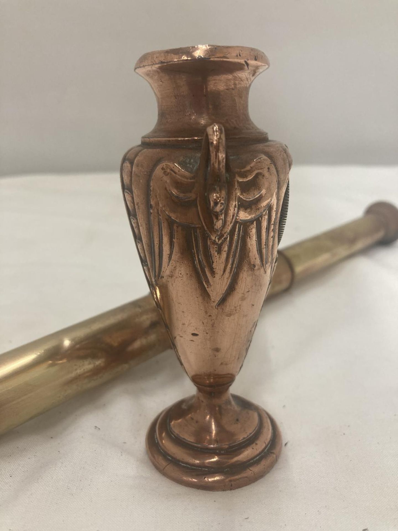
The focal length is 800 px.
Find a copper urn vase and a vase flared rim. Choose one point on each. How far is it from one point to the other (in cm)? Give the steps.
Copper urn vase: at (207, 252), depth: about 27.4 cm
Vase flared rim: at (204, 56), depth: about 26.2 cm
Gap in the image plane: about 6.4 cm
Depth gap = 27.4 - 26.2 = 1.2 cm
Straight-line distance = sqrt(gap in the image plane^2 + depth gap^2) = sqrt(6.4^2 + 1.2^2) = 6.5 cm
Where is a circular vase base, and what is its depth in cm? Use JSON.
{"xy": [214, 457], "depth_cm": 31.1}
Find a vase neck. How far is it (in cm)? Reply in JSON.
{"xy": [201, 98], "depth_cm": 27.5}
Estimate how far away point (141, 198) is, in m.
0.28
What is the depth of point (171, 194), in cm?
26.8
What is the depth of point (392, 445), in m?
0.33
